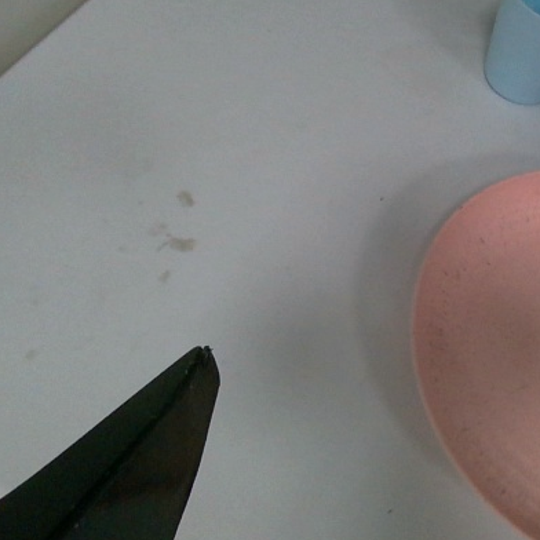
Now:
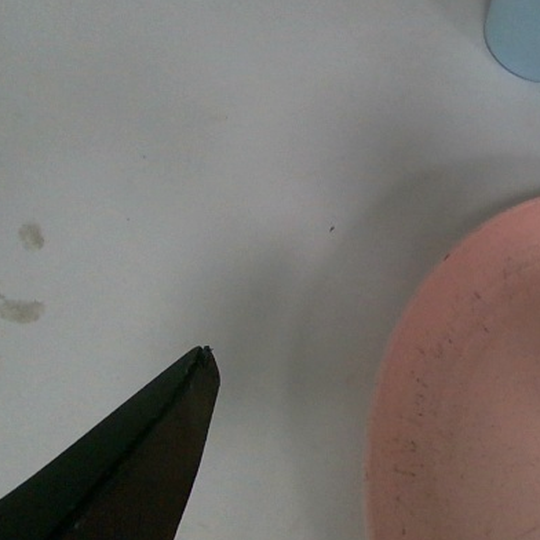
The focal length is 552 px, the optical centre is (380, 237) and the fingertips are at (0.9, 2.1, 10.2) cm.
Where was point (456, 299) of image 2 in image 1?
[467, 241]
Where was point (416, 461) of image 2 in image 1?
[443, 341]
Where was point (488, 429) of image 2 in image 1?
[491, 325]
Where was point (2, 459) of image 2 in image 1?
[175, 331]
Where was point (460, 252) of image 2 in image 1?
[469, 207]
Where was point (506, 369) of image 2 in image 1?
[503, 289]
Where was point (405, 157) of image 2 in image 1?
[432, 154]
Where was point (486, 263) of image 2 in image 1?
[488, 219]
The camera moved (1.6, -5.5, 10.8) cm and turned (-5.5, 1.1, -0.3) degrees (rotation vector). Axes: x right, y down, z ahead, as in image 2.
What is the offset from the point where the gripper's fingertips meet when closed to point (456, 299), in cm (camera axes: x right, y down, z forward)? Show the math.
In image 1: (467, 241)
Lens distortion: small
Corrected for the turn = (467, 241) rotated by (5.5, -1.1, 0.3) degrees = (457, 188)
Parallax in y = 188 - 299 = -111 px
Pixels from centre = 188 - 237 = -49 px
Depth = (focal length * move down - pixels from centre * move ahead) / parallax = (552 * (-5.5) - (-49) * 10.8) / (-111) = (-3036 - (-529.2)) / (-111) = -2506.8 / (-111) = 22.6 cm
Right of the camera = (x - centre x) * depth / focal length = (456 - 380) * 22.6 / 552 = 3.1 cm
Down from the camera = (y - centre y) * depth / focal length = (299 - 237) * 22.6 / 552 = 2.5 cm
Offset = (right, down, depth) - fingertips = (3.1, 2.5, 22.6) - (0.9, 2.1, 10.2) = (2.2, 0.4, 12.4) cm
Would closing now pinch that exact spot? no
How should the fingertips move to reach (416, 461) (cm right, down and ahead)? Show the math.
In image 1: (443, 341)
Lens distortion: small
Corrected for the turn = (443, 341) rotated by (5.5, -1.1, 0.3) degrees = (431, 287)
Parallax in y = 287 - 461 = -174 px
Pixels from centre = 287 - 237 = 50 px
Depth = (focal length * move down - pixels from centre * move ahead) / parallax = (552 * (-5.5) - 50 * 10.8) / (-174) = (-3036 - 540) / (-174) = -3576 / (-174) = 20.6 cm
Right of the camera = (x - centre x) * depth / focal length = (416 - 380) * 20.6 / 552 = 1.3 cm
Down from the camera = (y - centre y) * depth / focal length = (461 - 237) * 20.6 / 552 = 8.4 cm
Offset = (right, down, depth) - fingertips = (1.3, 8.4, 20.6) - (0.9, 2.1, 10.2) = (0.4, 6.3, 10.4) cm
Would closing now pinch that exact spot? no
